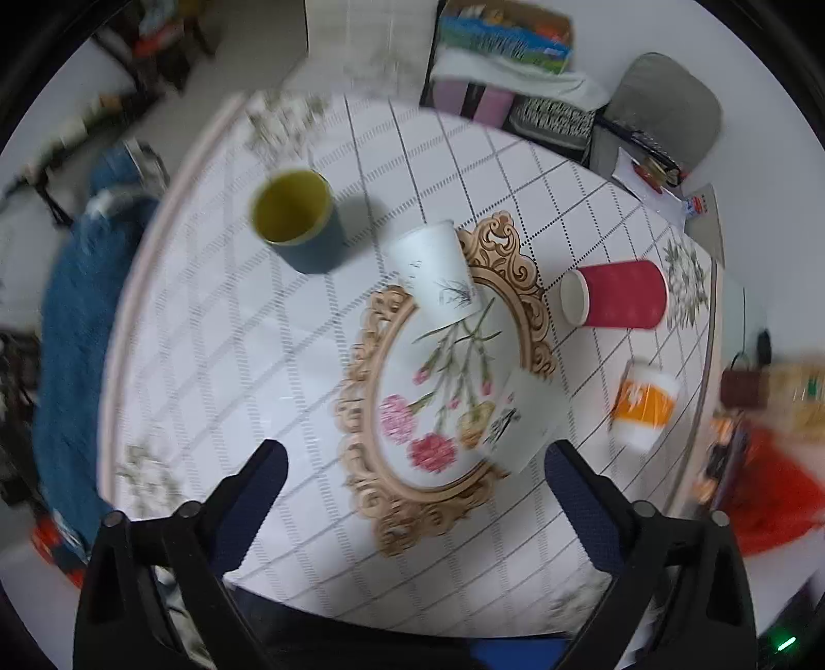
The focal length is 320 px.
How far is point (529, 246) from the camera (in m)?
0.385
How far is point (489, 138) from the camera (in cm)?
39.4
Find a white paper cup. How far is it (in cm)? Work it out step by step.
Pixel: (428, 259)
Edges: (416, 228), (452, 323)
Apparent size = √((452 - 416)² + (323 - 228)²) = 102 px
Physical size ≈ 11.0 cm
Depth = focal length × physical size / apparent size = 320 × 11.0 / 102 = 34.5 cm
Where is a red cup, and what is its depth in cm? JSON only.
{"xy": [599, 284], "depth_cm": 31.1}
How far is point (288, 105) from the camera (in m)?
0.378
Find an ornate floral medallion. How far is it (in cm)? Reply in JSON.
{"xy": [413, 408], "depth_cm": 36.6}
